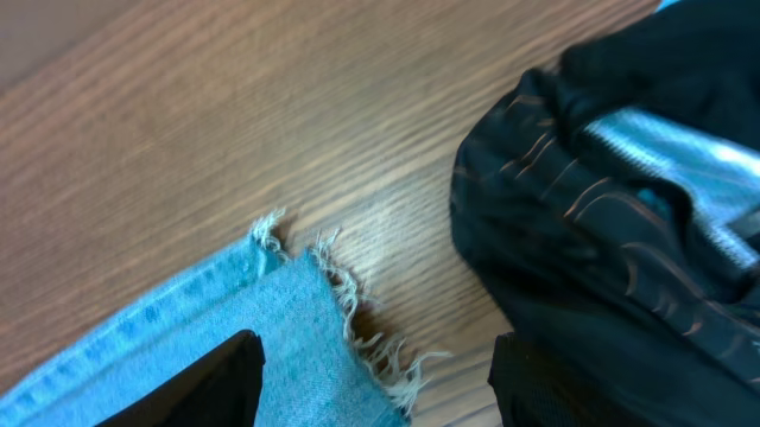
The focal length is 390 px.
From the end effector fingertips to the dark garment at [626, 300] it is 122 mm.
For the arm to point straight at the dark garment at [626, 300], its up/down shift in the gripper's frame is 29 mm down.
